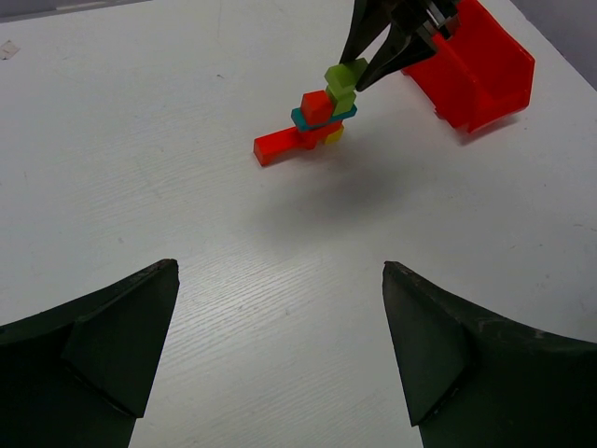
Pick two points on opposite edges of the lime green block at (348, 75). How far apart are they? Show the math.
True size ≈ 2.6 cm
Edges: (344, 65), (354, 90)
Size in pixels = sqrt((354 - 344)^2 + (90 - 65)^2) = 27 px
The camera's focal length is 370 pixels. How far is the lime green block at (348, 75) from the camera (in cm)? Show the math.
Distance from the camera = focal length * true size / size in pixels = 370 * 2.6 / 27 = 35.6 cm
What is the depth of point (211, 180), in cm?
43.0
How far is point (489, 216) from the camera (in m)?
0.47
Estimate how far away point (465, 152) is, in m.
0.51
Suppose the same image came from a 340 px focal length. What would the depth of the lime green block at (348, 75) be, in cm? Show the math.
Distance from the camera = focal length * true size / size in pixels = 340 * 2.6 / 27 = 32.7 cm
